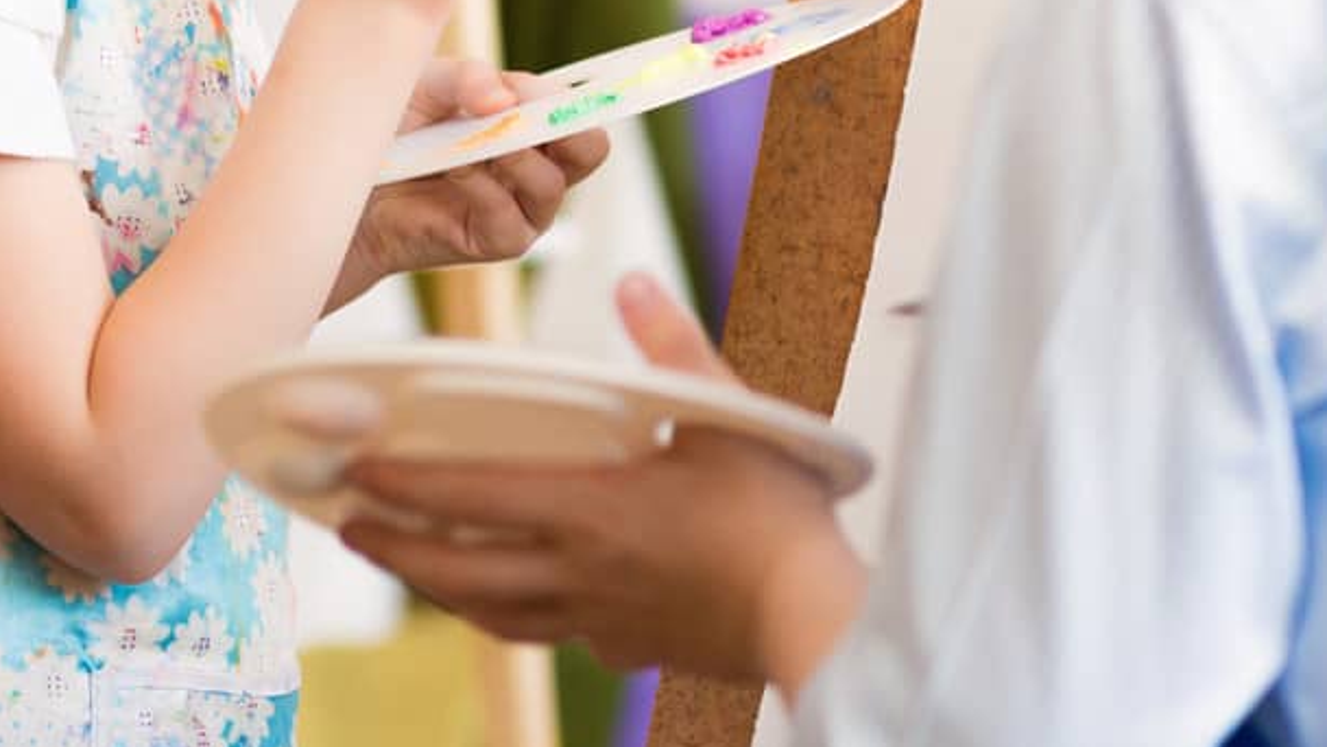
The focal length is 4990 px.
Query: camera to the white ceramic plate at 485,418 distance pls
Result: 153.8 centimetres
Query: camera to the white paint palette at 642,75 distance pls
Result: 184.2 centimetres
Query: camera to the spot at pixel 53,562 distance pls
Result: 180.5 centimetres
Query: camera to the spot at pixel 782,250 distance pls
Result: 199.1 centimetres
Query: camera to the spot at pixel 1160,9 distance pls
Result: 144.4 centimetres
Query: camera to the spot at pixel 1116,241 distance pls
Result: 144.1 centimetres
